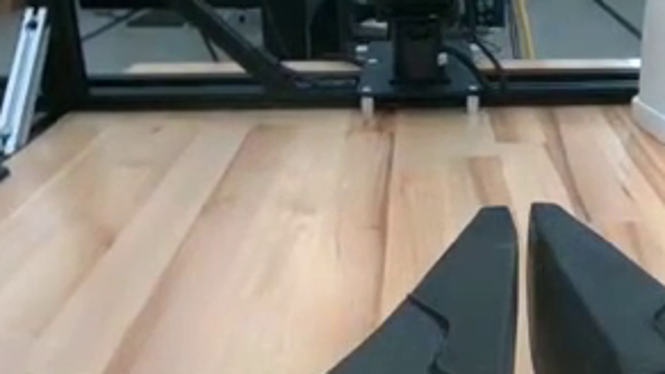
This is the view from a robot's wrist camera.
Checking: how far is the point at (586,245) from my camera right now? Reply in plain English.
The point at (586,245) appears at a camera distance of 3.4 in.
the depth at the point at (281,117)? Reply in plain English.
The point at (281,117) lies at roughly 29.8 in from the camera.
how far away is the point at (105,331) from the camera in this shot
Reply in plain English.
In this image, the depth of the point at (105,331) is roughly 17.4 in.
